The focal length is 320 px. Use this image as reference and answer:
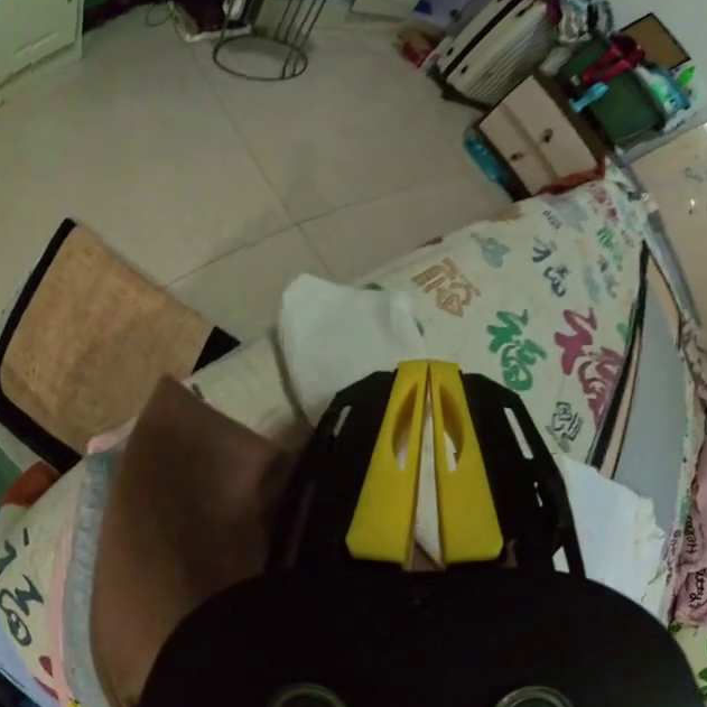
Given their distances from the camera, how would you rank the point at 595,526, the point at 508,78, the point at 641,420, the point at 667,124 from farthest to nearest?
1. the point at 508,78
2. the point at 667,124
3. the point at 641,420
4. the point at 595,526

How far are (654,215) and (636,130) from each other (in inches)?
23.61

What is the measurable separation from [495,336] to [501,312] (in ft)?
0.168

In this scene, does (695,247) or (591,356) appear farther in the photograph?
(695,247)

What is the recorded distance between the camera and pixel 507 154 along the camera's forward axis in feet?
4.638

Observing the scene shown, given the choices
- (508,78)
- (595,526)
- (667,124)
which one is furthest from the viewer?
(508,78)

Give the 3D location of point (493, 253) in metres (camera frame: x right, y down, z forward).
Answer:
(0.245, -0.183, 0.510)

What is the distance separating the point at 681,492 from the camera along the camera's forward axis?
689mm

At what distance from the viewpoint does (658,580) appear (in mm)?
477

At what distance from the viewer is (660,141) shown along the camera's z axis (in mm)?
1060

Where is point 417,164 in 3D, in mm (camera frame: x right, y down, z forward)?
(277, -945, 1386)

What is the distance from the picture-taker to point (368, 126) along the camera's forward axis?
1350mm

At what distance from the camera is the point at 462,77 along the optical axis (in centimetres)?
147.4

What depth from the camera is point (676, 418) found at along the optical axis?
2.519 ft

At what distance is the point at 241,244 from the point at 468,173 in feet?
4.221

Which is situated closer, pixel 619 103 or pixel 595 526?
pixel 595 526

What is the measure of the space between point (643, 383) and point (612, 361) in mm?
273

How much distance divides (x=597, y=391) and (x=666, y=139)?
6.880 feet

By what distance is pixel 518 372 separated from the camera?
43.8 centimetres

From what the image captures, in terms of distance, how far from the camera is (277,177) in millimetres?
1101

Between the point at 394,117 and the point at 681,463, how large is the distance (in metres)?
2.178

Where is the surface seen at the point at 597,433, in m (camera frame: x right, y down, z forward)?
(0.453, 0.154, 0.461)

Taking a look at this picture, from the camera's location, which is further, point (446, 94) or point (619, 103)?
point (446, 94)
